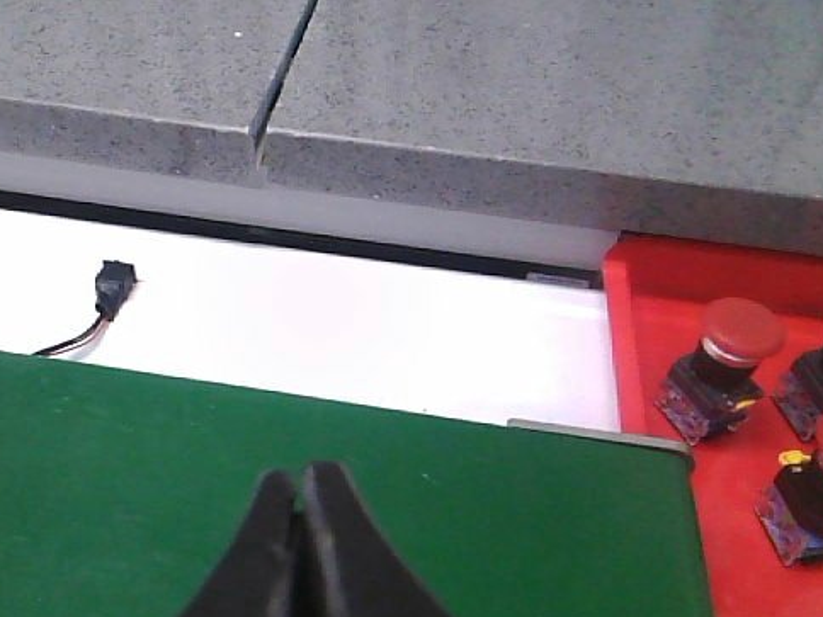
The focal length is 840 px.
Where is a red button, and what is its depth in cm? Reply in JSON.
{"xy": [743, 328], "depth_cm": 40.0}
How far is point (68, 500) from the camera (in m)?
0.341
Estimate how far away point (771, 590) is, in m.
0.389
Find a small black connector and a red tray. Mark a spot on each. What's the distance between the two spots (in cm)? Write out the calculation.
Small black connector: pixel (116, 281), depth ≈ 51.2 cm
Red tray: pixel (777, 609), depth ≈ 38.3 cm
Offset across the image ≈ 36.1 cm
Depth offset = 51.2 - 38.3 = 12.9 cm
Straight-line distance = sqrt(offset across the image^2 + depth offset^2) = sqrt(36.1^2 + 12.9^2) = 38.3 cm
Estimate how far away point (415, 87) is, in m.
0.519
